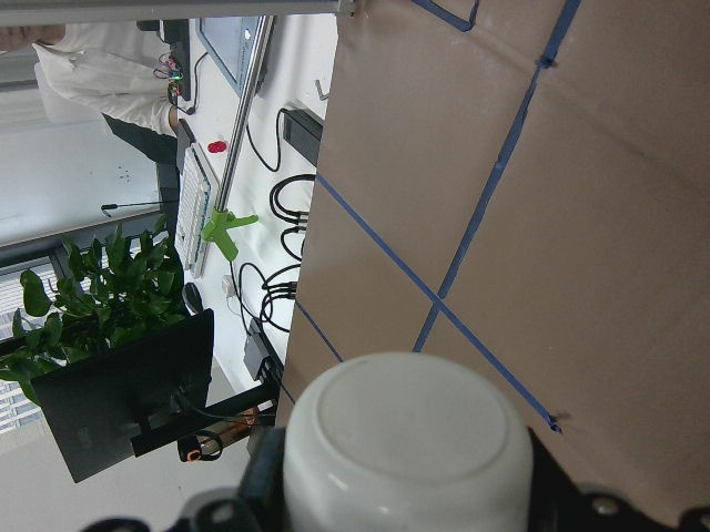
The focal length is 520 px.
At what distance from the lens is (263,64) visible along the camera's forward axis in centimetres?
81.7

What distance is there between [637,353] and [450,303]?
0.601 feet

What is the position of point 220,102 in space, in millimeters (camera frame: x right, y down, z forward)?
(-268, -320, 1010)

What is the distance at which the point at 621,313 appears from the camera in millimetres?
370

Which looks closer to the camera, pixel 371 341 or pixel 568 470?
pixel 568 470

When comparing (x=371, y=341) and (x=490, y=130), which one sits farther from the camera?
(x=371, y=341)

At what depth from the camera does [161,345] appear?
3.096ft

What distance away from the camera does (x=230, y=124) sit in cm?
100.4

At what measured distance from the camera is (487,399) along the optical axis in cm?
12.9

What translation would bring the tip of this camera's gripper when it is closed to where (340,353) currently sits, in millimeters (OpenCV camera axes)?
(-37, 69, 588)

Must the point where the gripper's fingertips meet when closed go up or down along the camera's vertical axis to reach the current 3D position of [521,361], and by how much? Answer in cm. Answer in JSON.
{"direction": "down", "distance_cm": 2.8}

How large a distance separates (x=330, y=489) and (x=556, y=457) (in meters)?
0.421

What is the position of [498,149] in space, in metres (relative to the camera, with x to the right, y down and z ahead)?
(0.114, -0.094, 0.415)

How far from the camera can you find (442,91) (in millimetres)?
445

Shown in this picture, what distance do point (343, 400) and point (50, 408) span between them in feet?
3.082

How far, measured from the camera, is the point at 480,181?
44.0 centimetres

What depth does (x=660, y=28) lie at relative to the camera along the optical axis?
0.975ft

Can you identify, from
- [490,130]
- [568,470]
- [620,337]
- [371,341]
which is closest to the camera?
[620,337]

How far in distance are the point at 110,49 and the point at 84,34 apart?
67mm

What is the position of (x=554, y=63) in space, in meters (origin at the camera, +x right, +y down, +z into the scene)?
(0.136, -0.140, 0.356)

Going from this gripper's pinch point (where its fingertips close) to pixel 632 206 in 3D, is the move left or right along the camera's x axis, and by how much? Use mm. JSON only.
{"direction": "right", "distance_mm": 170}

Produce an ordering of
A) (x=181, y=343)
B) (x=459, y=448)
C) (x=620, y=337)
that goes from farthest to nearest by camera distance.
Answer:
1. (x=181, y=343)
2. (x=620, y=337)
3. (x=459, y=448)

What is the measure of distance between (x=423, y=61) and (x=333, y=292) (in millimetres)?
347

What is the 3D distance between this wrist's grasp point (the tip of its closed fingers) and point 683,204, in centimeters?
26.2

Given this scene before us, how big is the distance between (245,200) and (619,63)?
0.833 meters

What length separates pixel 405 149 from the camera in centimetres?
50.5

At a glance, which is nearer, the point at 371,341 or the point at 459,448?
the point at 459,448
